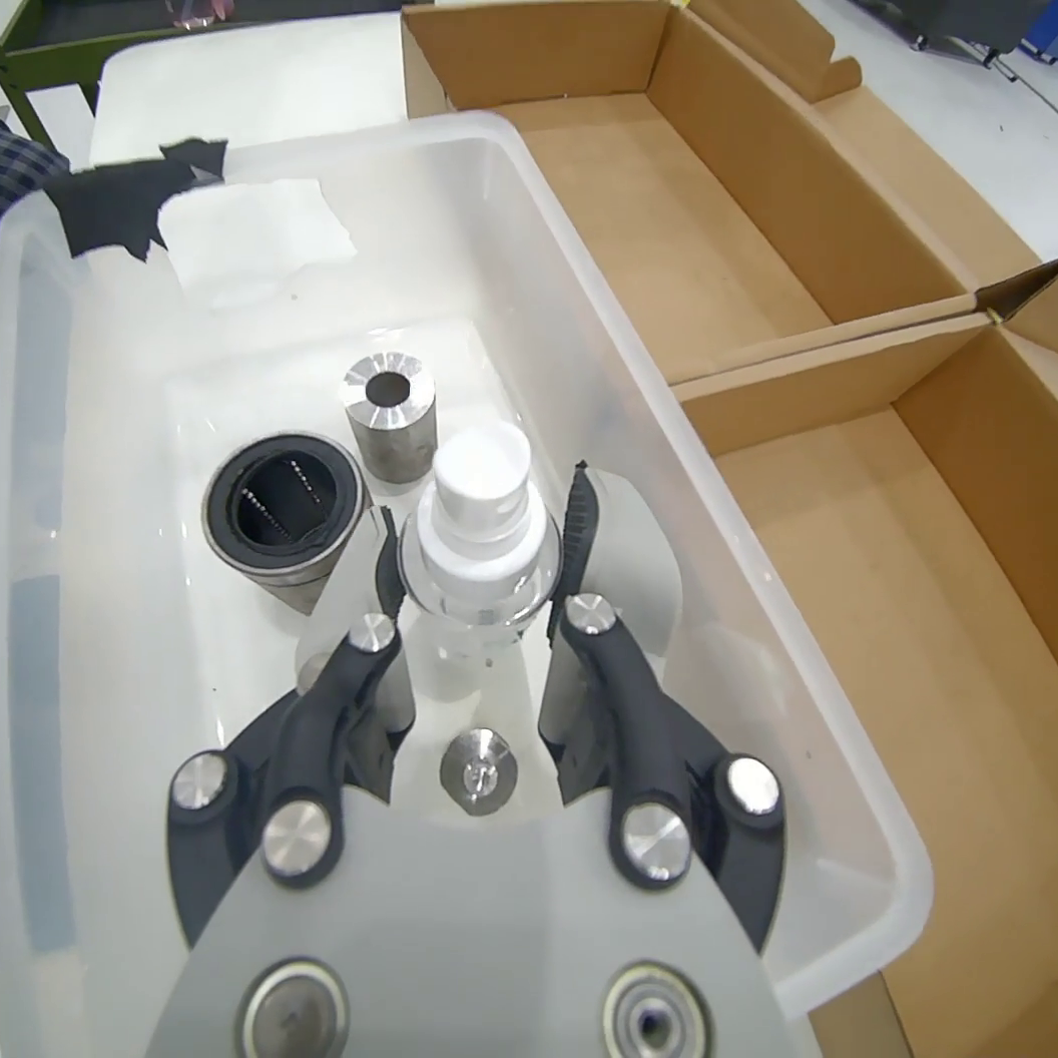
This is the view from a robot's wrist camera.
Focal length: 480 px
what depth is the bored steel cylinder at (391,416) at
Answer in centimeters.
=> 18.8 cm.
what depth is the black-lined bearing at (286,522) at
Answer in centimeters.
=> 19.2 cm.
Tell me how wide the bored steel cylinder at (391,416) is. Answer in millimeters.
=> 33 mm wide.
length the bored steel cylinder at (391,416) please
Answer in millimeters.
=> It's 57 mm long.
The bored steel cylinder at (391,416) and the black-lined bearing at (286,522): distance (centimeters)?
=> roughly 6.0 cm
